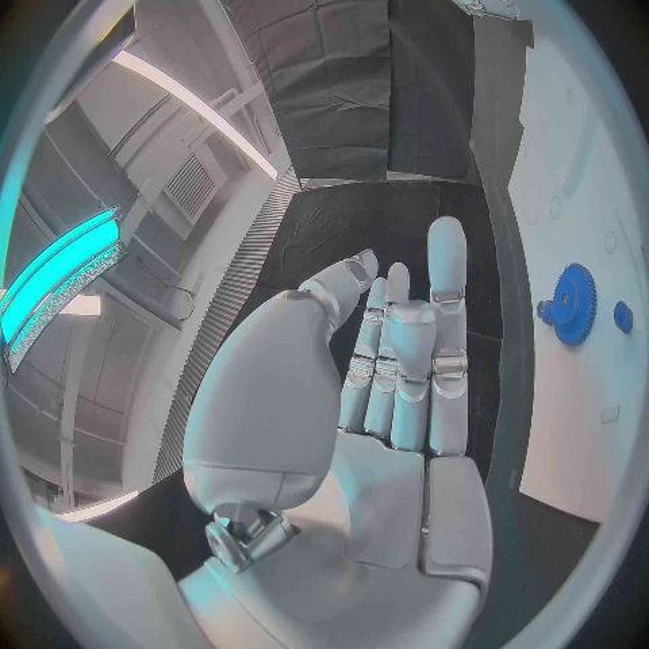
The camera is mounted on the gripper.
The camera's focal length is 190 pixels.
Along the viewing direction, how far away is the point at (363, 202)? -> 1.089m
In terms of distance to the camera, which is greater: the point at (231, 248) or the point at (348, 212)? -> The point at (231, 248)
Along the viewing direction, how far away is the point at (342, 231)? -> 1.053m
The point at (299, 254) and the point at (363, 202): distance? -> 0.499m
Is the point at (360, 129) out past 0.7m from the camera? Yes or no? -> Yes
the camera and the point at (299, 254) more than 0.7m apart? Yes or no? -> Yes
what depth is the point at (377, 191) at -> 1.080m
